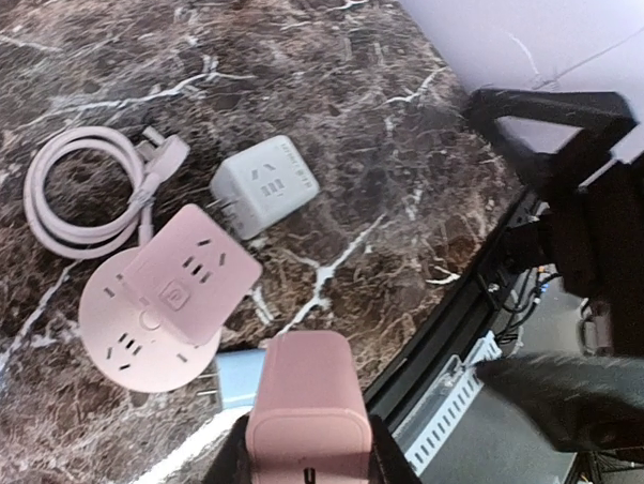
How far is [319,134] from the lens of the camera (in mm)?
364

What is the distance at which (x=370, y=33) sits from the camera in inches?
17.89

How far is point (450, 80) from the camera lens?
0.526 m

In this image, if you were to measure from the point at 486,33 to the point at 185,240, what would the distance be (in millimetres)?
611

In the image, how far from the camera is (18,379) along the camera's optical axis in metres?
0.186

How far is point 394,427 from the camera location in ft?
1.082

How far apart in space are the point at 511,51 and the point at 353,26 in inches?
11.57

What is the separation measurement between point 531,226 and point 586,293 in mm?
366

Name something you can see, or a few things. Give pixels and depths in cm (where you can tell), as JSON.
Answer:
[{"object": "pink cube socket", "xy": [192, 280], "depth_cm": 18.7}, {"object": "pink plug block", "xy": [306, 405], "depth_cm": 7.2}, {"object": "coiled white cable", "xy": [78, 188]}]

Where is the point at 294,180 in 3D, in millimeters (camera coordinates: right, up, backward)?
(-20, 45, -269)

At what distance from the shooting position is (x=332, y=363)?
0.091 m

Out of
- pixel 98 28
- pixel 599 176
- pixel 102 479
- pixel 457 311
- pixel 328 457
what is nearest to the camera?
pixel 328 457

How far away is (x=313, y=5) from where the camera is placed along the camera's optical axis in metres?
0.415

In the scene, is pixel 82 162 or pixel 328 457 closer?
pixel 328 457

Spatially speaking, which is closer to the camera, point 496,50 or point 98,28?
point 98,28

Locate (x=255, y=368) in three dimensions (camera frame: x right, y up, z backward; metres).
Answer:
(-0.048, -0.092, -0.253)

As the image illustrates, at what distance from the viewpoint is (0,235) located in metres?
0.200

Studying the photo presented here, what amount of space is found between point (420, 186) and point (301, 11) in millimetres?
266
